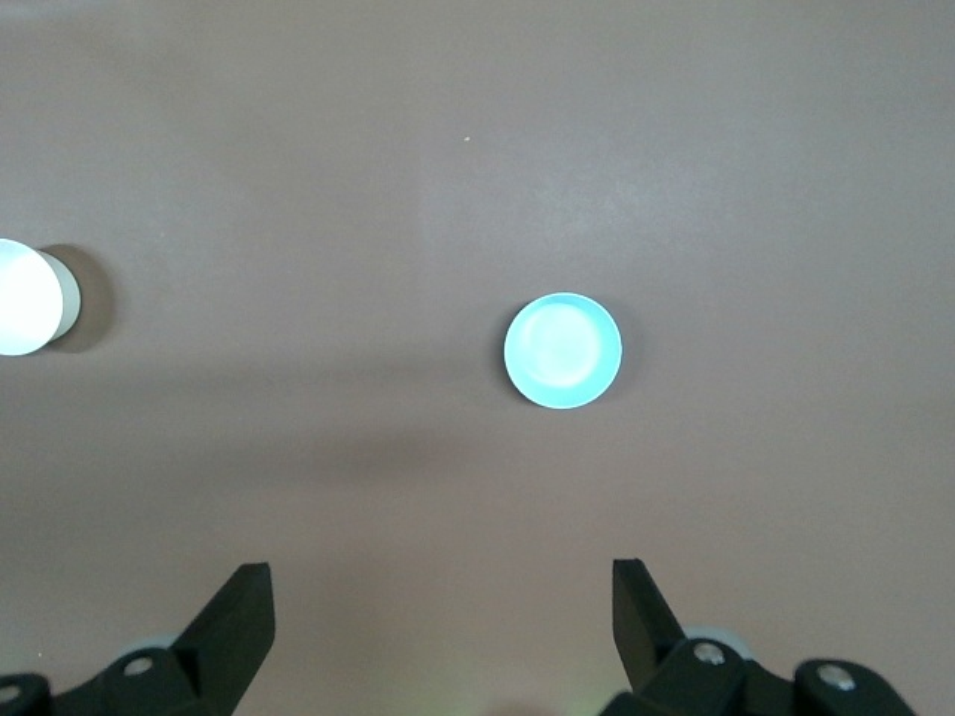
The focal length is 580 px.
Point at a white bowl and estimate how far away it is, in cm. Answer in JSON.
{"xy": [23, 299], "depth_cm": 60.6}
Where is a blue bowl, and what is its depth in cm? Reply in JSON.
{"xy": [563, 351], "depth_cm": 62.7}
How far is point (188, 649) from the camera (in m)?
0.114
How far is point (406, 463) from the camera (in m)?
0.658
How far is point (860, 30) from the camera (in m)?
0.578
